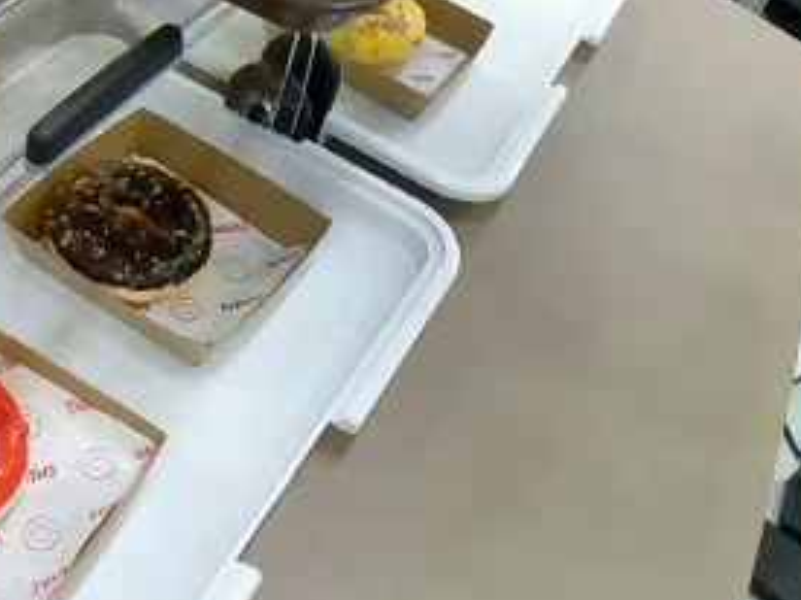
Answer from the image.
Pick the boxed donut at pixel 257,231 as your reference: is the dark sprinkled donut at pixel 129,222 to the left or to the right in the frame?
left
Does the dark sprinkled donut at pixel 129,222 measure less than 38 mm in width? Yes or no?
No.
